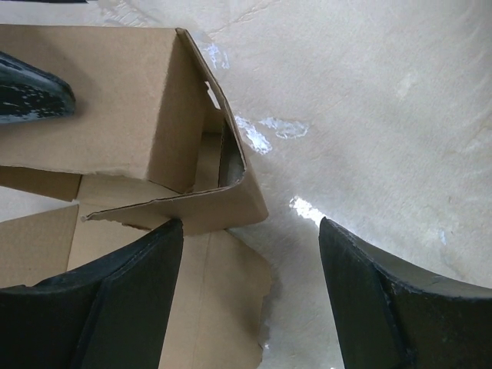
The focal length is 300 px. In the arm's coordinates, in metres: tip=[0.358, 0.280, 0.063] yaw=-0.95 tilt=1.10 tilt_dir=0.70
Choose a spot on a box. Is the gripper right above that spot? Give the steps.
Box: pixel (178, 165)
Going straight down, the gripper lands at: (259, 232)
Error right in the picture ≈ -0.026 m
Error up in the picture ≈ 0.022 m
Picture right, in the arm's axes = (cos(yaw), sin(yaw)) = (cos(-0.95), sin(-0.95)) = (0.582, -0.813)
Picture up, in the arm's axes = (-sin(yaw), cos(yaw)) = (0.813, 0.582)
Move = error right × picture right + error up × picture up = -0.026 × (0.582, -0.813) + 0.022 × (0.813, 0.582) = (0.003, 0.034) m
Target = tip + move = (0.358, 0.280) + (0.003, 0.034) = (0.361, 0.314) m
Length of the move = √(0.003² + 0.034²) = 0.034 m
Lined up (within 0.02 m)? 0.034 ≥ 0.02, so no
